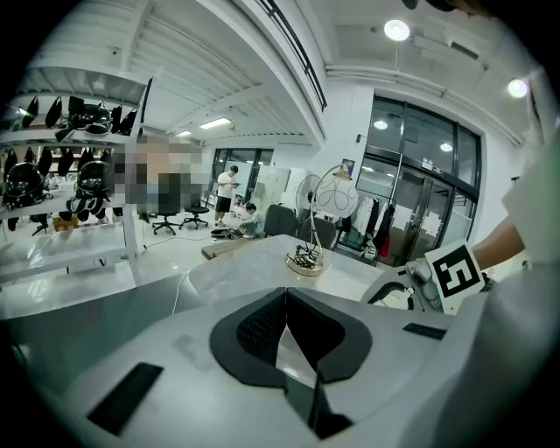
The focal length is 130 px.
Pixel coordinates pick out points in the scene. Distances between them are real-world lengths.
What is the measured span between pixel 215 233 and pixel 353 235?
3234 mm

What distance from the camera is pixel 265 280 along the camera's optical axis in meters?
0.376

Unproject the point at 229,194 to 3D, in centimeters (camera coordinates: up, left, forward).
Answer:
(71.1, 127.7, 304.0)

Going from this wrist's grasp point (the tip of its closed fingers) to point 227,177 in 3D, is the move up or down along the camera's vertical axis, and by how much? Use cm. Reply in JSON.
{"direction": "up", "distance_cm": 116.4}

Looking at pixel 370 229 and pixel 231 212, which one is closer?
pixel 370 229

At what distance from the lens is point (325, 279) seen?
0.321 m

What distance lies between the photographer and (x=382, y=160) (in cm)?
260.4

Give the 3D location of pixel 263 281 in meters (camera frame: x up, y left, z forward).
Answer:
(-0.169, 0.055, 0.370)

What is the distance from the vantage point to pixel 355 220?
287.7 centimetres

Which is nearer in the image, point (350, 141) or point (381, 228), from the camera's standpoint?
point (381, 228)

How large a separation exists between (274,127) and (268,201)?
199.4cm

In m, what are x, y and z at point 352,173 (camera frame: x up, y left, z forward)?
(1.167, -1.609, 2.754)

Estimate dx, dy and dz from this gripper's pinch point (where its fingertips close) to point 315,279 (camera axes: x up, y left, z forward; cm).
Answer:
(-14.4, -10.8, 33.2)

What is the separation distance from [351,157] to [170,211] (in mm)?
4041

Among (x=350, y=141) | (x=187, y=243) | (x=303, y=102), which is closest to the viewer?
(x=303, y=102)

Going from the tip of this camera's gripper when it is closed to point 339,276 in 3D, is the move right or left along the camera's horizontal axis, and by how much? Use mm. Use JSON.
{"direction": "right", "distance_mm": 158}

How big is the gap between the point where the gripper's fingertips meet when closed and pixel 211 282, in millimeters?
292

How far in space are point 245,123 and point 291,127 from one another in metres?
1.298

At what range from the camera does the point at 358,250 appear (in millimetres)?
3031

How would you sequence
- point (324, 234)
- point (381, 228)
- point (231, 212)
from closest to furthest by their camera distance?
point (324, 234) → point (381, 228) → point (231, 212)

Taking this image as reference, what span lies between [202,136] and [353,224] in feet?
19.636

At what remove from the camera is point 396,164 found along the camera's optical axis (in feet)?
8.035

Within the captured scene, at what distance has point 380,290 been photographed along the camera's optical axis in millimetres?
180

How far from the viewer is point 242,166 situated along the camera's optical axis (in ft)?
14.678

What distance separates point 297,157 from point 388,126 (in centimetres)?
262.9

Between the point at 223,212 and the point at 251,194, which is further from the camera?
the point at 251,194

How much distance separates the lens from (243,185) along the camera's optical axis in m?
4.535
